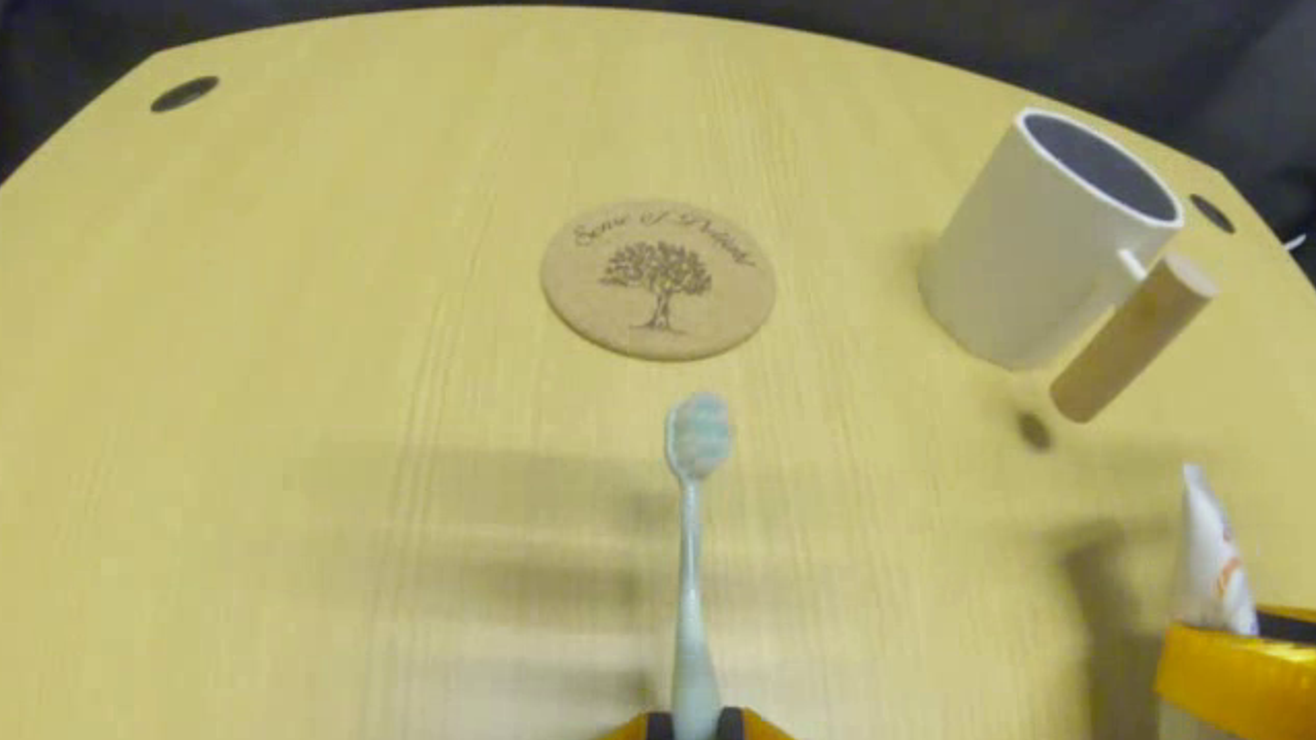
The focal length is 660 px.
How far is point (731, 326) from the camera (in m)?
0.254
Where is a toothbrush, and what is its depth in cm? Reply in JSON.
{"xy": [700, 423], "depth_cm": 17.8}
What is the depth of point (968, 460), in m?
0.245
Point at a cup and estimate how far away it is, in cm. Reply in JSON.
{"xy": [1067, 221], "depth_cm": 20.2}
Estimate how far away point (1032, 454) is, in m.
0.253
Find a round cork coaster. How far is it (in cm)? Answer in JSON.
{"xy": [654, 273], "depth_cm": 26.2}
